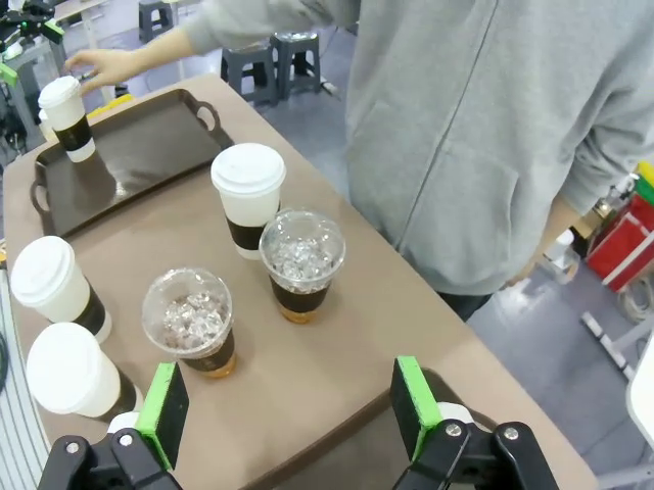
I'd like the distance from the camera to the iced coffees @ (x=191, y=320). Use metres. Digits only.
0.310
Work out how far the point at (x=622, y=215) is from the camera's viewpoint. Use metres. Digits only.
1.501
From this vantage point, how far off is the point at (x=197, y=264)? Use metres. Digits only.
0.534
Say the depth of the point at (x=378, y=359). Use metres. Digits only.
0.476
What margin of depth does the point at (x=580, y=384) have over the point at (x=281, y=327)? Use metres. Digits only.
0.869
